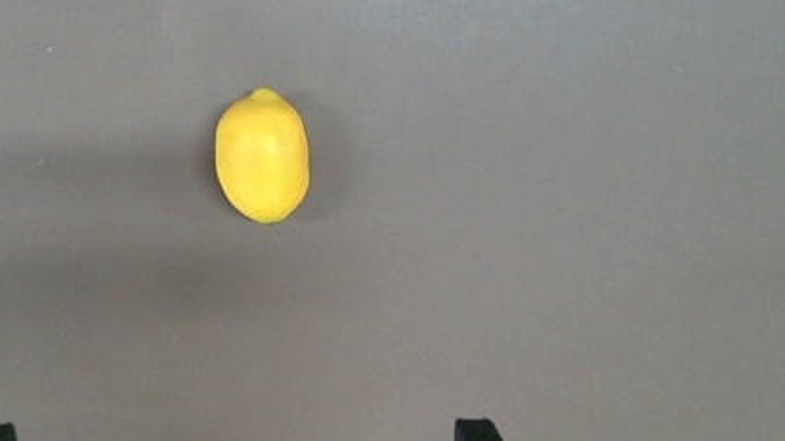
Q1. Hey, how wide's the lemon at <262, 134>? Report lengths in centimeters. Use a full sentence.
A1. The width of the lemon at <262, 134> is 6.0 centimeters.

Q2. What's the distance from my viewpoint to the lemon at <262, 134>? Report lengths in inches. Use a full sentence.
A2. The estimated depth of the lemon at <262, 134> from the camera is 18.7 inches.

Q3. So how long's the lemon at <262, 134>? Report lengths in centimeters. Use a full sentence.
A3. The longest side of the lemon at <262, 134> is approximately 8.9 centimeters.

